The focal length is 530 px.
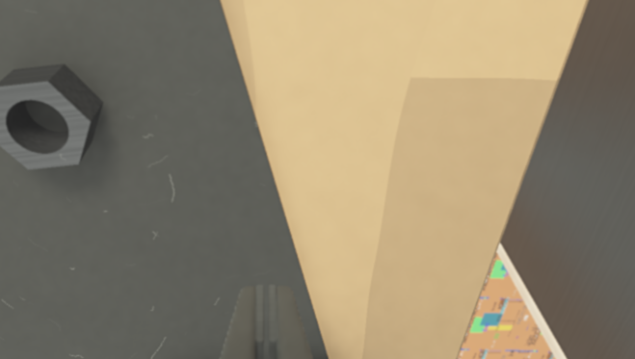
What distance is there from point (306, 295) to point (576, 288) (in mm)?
347

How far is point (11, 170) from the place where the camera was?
0.17 m

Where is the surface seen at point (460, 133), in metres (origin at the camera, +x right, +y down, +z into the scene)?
(0.046, -0.015, 0.172)

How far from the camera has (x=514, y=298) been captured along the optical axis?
4.790 feet

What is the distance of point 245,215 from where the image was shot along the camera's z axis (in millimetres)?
180

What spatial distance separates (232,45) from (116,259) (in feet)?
0.30

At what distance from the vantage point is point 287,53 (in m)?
0.15

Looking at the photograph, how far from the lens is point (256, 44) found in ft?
0.49

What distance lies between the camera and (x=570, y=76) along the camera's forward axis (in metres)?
0.48

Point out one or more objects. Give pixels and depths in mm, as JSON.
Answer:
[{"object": "nut", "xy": [31, 134], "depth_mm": 151}]

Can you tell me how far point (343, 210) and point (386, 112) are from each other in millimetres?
39

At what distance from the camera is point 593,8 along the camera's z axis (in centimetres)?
45.7

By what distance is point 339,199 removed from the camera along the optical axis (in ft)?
0.60

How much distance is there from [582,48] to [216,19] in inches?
16.59

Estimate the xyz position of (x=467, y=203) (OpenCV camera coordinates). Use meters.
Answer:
(0.053, 0.008, 0.187)
